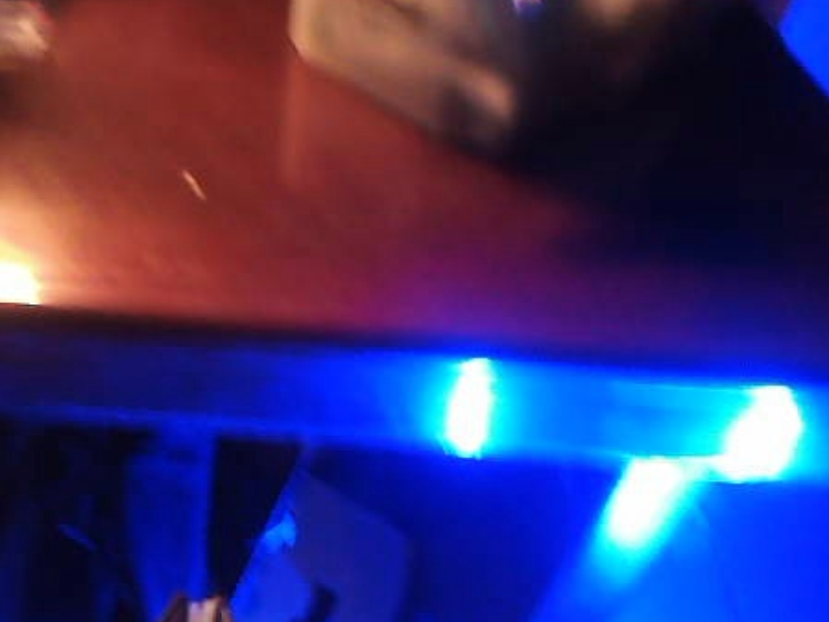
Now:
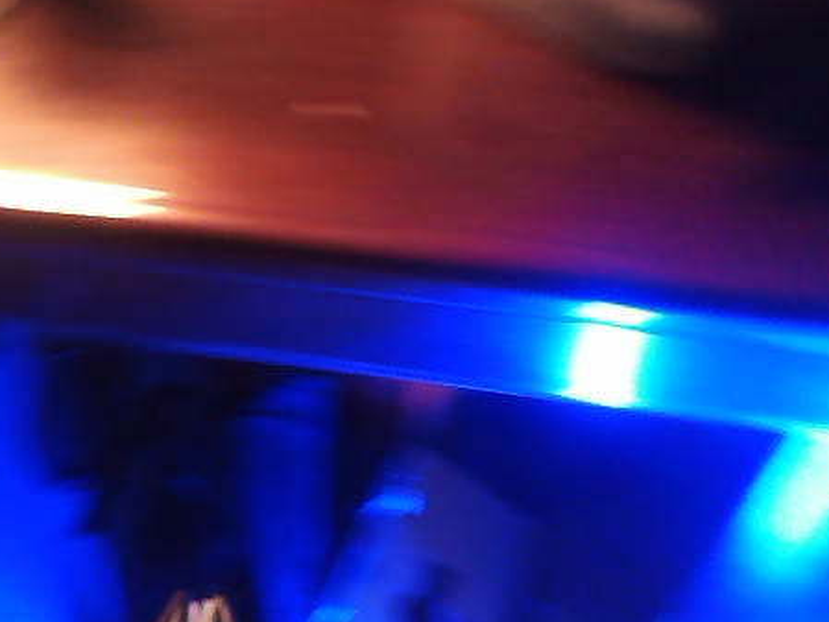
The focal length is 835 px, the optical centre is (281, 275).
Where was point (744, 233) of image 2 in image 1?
[560, 295]
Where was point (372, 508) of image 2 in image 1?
[257, 543]
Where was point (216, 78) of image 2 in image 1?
[90, 155]
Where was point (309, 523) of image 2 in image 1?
[195, 564]
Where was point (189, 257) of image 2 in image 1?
[67, 335]
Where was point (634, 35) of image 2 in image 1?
[467, 115]
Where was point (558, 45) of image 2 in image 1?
[404, 120]
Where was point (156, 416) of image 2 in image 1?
[38, 462]
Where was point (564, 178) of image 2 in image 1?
[409, 248]
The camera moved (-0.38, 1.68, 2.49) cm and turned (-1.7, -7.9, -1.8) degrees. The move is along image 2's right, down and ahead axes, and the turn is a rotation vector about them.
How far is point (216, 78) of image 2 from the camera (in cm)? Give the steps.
Match in image 1: (90, 155)
Lens distortion: small
Without the rotation = (90, 155) rotated by (1.7, 7.9, 1.8) degrees = (212, 128)
Shift in y = 128 - 78 = 50 px
Pixels from centre = 128 - 275 = -147 px
Depth = (focal length · move down - pixels from centre · move ahead) / shift = (835 · 1.68 - (-147) · 2.49) / 50 = (1402.8 - (-366.03)) / 50 = 1768.83 / 50 = 35.4 cm
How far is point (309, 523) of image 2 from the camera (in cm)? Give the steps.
Match in image 1: (195, 564)
Lens distortion: small
Without the rotation = (195, 564) rotated by (1.7, 7.9, 1.8) degrees = (302, 534)
Shift in y = 534 - 523 = 11 px
Pixels from centre = 534 - 275 = 259 px
Depth = (focal length · move down - pixels from centre · move ahead) / shift = (835 · 1.68 - 259 · 2.49) / 11 = (1402.8 - 644.91) / 11 = 757.89 / 11 = 68.9 cm
